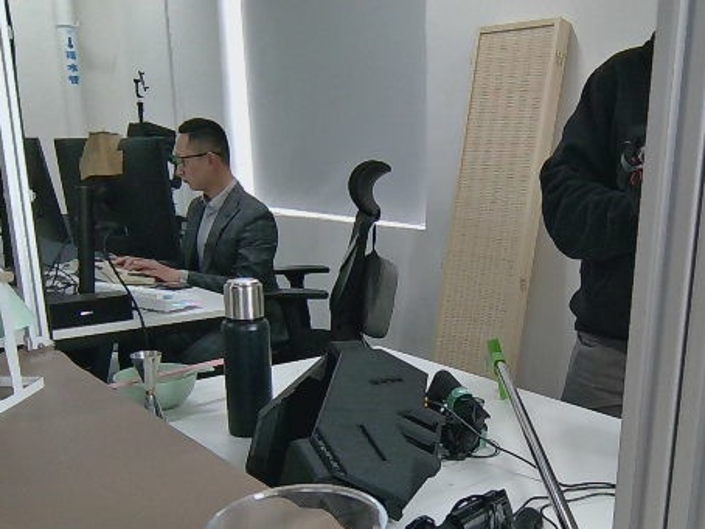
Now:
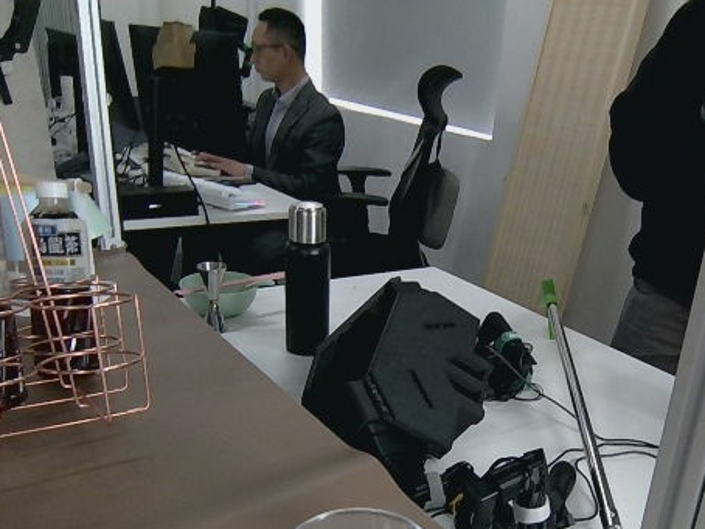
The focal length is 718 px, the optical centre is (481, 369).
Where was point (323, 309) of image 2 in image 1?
[265, 386]
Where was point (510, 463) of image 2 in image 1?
[471, 501]
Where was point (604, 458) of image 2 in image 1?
[570, 502]
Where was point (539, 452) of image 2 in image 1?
[501, 491]
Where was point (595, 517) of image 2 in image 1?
out of view
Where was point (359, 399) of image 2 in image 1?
[307, 457]
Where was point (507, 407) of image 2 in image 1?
[464, 465]
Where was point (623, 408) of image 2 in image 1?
[582, 455]
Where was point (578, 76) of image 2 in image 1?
[502, 160]
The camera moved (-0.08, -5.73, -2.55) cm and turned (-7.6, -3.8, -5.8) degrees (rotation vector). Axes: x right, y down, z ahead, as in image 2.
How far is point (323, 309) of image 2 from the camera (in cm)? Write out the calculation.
Match in image 1: (265, 386)
Lens distortion: small
Without the rotation = (265, 386) rotated by (7.6, 3.8, 5.8) degrees = (319, 272)
Parallax in y = 272 - 309 = -37 px
Pixels from centre = 272 - 369 = -97 px
Depth = (focal length * move down - pixels from centre * move ahead) / parallax = (718 * (-5.73) - (-97) * (-2.55)) / (-37) = (-4114.14 - 247.35) / (-37) = -4361.49 / (-37) = 117.9 cm
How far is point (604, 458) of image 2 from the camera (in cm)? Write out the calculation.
Match in image 1: (570, 502)
Lens distortion: small
Without the rotation = (570, 502) rotated by (7.6, 3.8, 5.8) degrees = (608, 417)
Parallax in y = 417 - 458 = -41 px
Pixels from centre = 417 - 369 = 48 px
Depth = (focal length * move down - pixels from centre * move ahead) / parallax = (718 * (-5.73) - 48 * (-2.55)) / (-41) = (-4114.14 - (-122.4)) / (-41) = -3991.74 / (-41) = 97.4 cm
